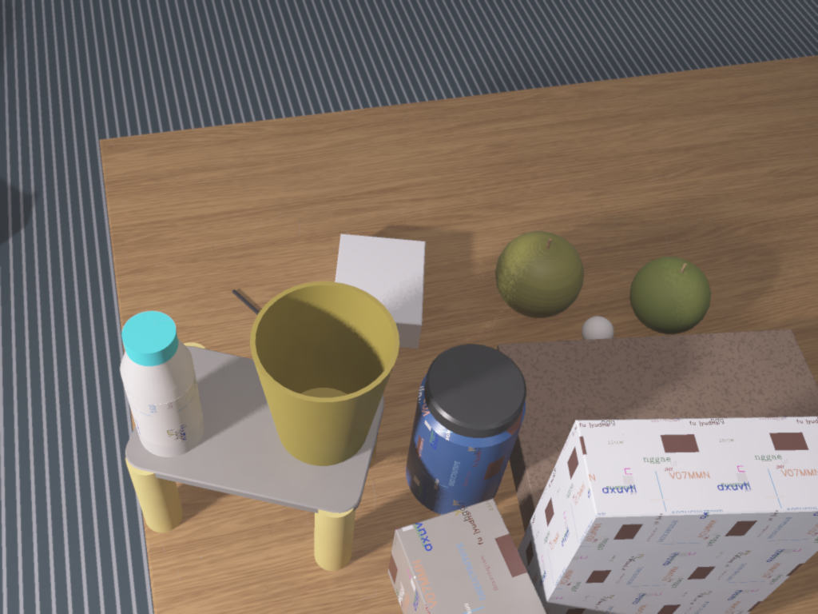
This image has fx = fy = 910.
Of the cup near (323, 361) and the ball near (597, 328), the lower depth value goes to the cup.
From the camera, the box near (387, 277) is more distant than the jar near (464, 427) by 19.2 centimeters.
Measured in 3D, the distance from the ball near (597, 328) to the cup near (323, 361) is 26.9 centimeters.
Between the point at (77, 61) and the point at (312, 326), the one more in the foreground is the point at (312, 326).
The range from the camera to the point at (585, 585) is 55.3 centimeters.
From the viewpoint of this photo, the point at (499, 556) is 58.4 centimeters away.
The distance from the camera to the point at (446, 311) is 79.7 centimeters.
